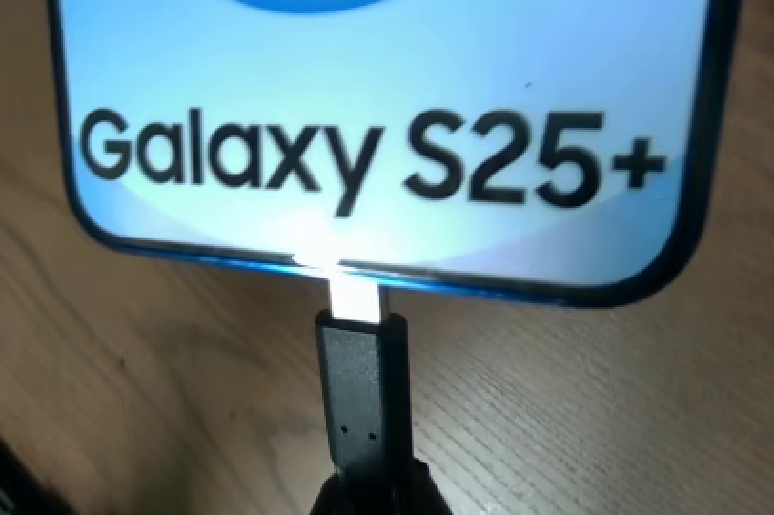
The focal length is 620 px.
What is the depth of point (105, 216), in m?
0.074
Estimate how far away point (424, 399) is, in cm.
30.5
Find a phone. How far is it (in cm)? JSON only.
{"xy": [427, 123], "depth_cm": 5.9}
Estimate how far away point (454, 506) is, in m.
0.300
